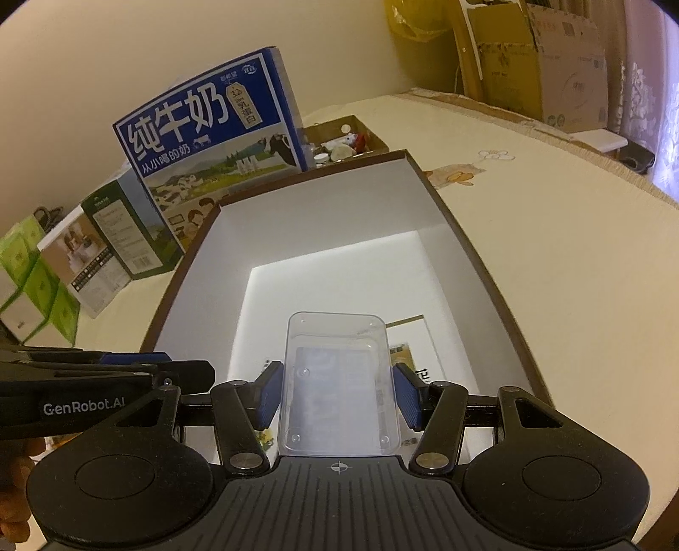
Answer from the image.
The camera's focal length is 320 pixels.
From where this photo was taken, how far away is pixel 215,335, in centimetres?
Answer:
31.6 centimetres
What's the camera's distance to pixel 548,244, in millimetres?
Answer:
342 millimetres
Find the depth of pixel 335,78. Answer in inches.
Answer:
40.0 inches
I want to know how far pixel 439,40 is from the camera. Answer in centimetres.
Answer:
91.8 centimetres
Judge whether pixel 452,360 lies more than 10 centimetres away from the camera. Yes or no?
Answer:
yes
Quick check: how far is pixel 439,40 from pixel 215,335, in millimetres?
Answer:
1324 millimetres
